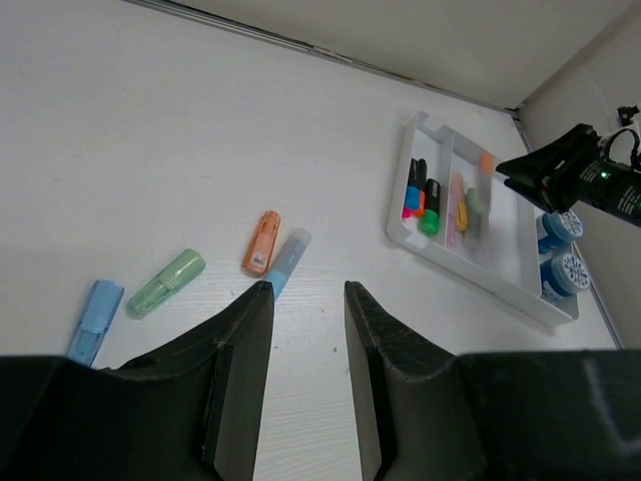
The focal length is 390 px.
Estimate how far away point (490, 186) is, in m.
0.660
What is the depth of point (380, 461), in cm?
7.6
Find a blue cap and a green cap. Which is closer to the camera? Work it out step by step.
Blue cap: at (105, 295), depth ≈ 34.8 cm
Green cap: at (428, 224), depth ≈ 57.5 cm
Depths: 34.8 < 57.5
Closer to the camera: blue cap
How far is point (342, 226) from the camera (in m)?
0.519
